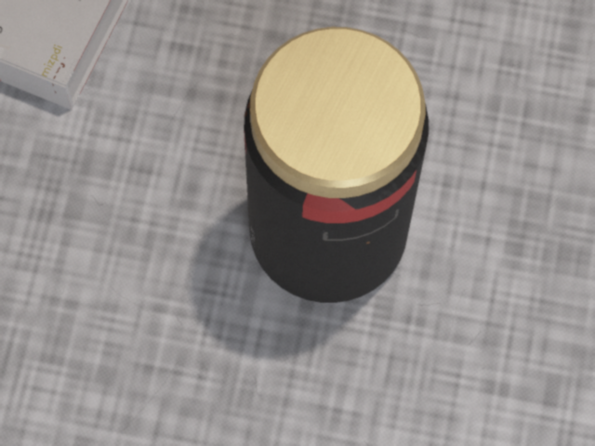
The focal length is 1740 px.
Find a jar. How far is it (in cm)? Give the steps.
Location: (333, 162)
Opposite edges: (245, 164), (422, 164)
Apparent size = 422 - 245 = 177 px
True size ~ 6.9 cm
Depth = focal length * true size / apparent size = 1740 * 6.9 / 177 = 67.8 cm
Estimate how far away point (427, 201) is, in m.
0.791
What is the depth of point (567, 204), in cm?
79.1
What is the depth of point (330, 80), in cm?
65.2
